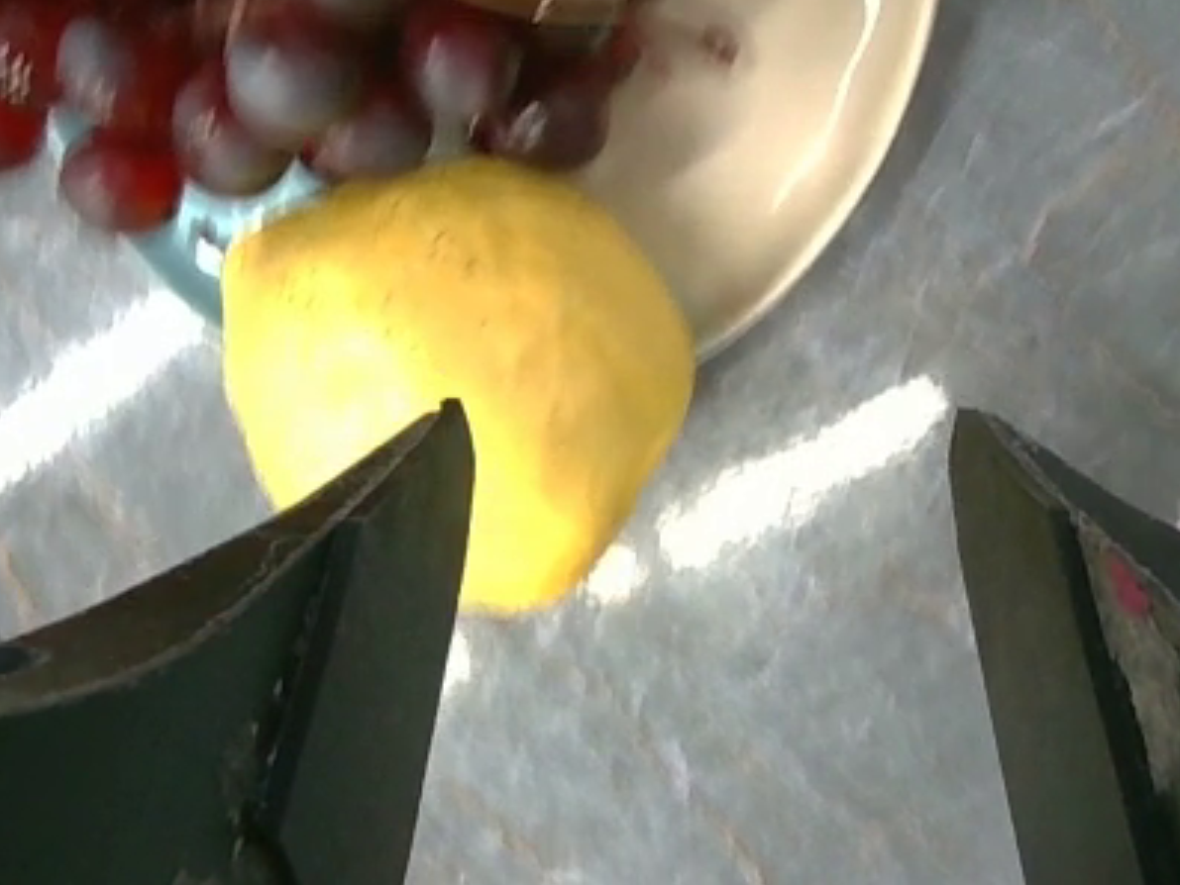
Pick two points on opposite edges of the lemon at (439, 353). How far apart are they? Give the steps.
Physical size ≈ 7.7 cm
Edge pixels: (237, 244), (653, 469)
Apparent size = sqrt((653 - 237)^2 + (469 - 244)^2) = 473 px
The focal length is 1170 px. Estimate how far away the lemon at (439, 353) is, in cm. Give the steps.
Depth = focal length * physical size / apparent size = 1170 * 7.7 / 473 = 19.0 cm
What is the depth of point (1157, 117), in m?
0.211
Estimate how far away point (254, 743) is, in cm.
8.1
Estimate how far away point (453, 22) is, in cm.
17.5
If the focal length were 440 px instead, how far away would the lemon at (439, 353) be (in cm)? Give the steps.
Depth = focal length * physical size / apparent size = 440 * 7.7 / 473 = 7.2 cm
